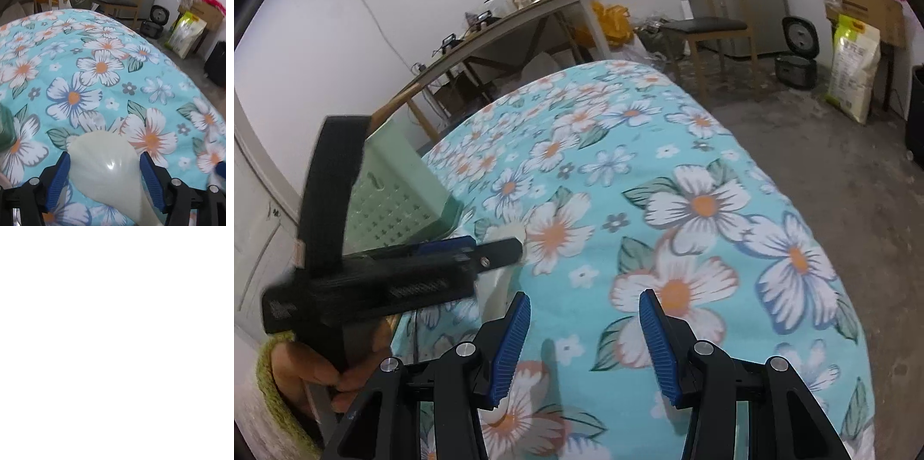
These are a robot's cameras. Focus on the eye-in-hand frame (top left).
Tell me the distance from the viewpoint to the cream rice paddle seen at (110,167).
0.116 metres.
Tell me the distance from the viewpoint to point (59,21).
0.260 metres.
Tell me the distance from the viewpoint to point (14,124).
0.123 metres.
